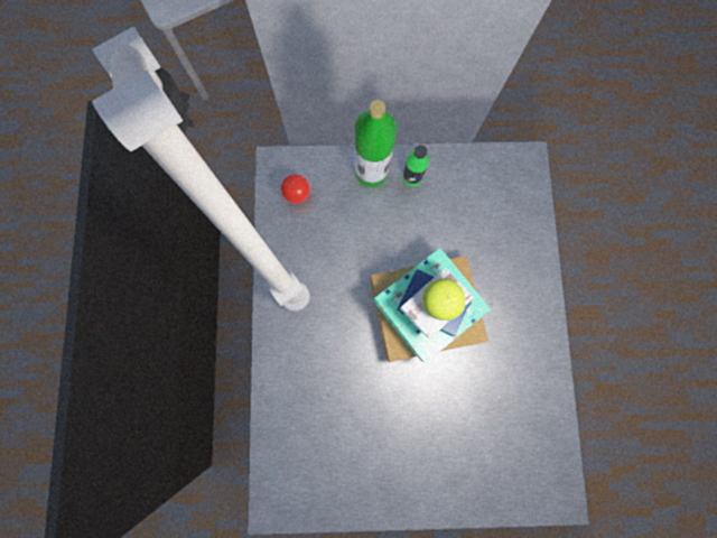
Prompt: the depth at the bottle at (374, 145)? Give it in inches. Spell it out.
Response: thirty-six inches

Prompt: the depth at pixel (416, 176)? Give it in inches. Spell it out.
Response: forty-three inches

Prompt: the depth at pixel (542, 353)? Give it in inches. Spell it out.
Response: forty-two inches

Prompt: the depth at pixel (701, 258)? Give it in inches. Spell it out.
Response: seventy-three inches

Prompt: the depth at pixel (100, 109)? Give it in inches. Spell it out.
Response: sixteen inches

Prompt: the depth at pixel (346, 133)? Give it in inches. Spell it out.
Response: seventy-two inches

